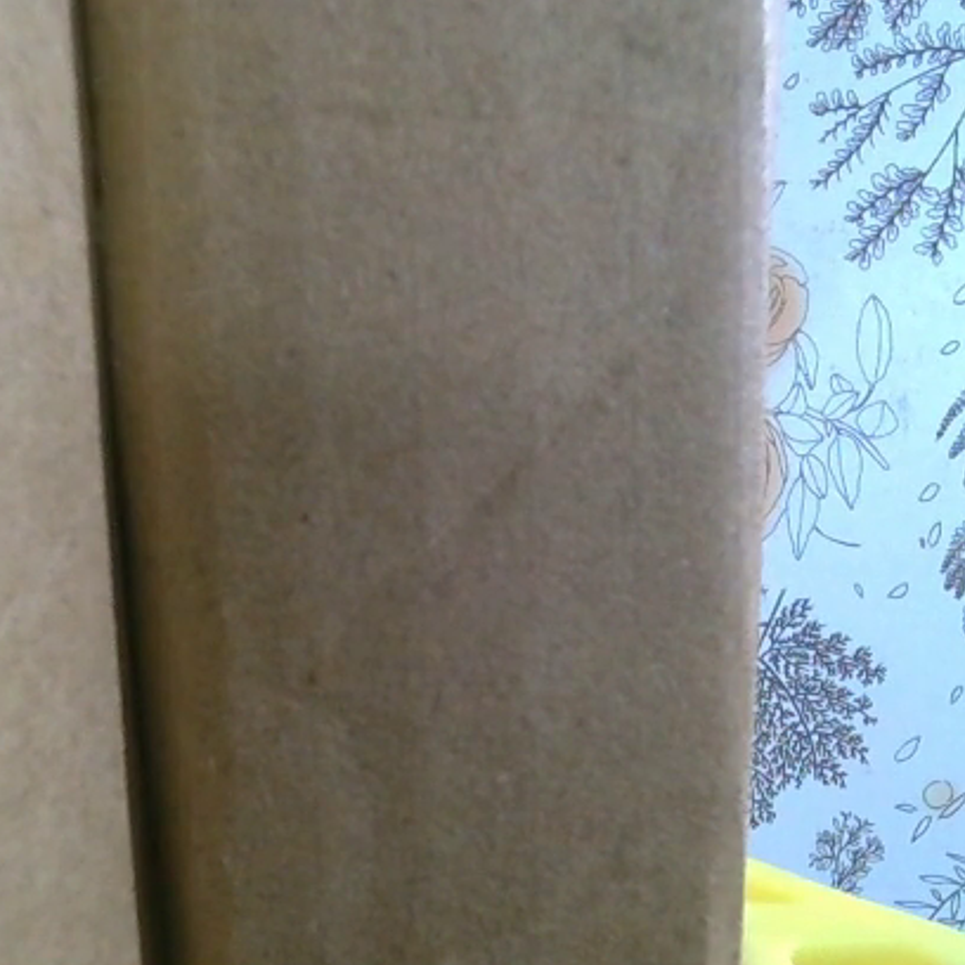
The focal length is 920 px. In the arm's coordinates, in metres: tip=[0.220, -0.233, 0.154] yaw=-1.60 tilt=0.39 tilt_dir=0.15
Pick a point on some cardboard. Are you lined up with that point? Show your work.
Cardboard: pixel (434, 242)
Going straight down, the gripper lands at: (446, 899)
Offset right in the image ≈ 0.002 m
Offset up in the image ≈ 0.056 m
Image right, in the arm's axes = (cos(yaw), sin(yaw)) = (cos(-1.60), sin(-1.60)) = (-0.029, -1.000)
Image up, in the arm's axes = (-sin(yaw), cos(yaw)) = (1.000, -0.029)
Move = offset right × image right + offset up × image up = 0.002 × (-0.029, -1.000) + 0.056 × (1.000, -0.029) = (0.056, -0.004) m
New position = tip + move = (0.220, -0.233) + (0.056, -0.004) = (0.276, -0.237) m
Length of the move = √(0.056² + (-0.004)²) = 0.056 m
Lined up (within 0.02 m)? 0.056 ≥ 0.02, so no
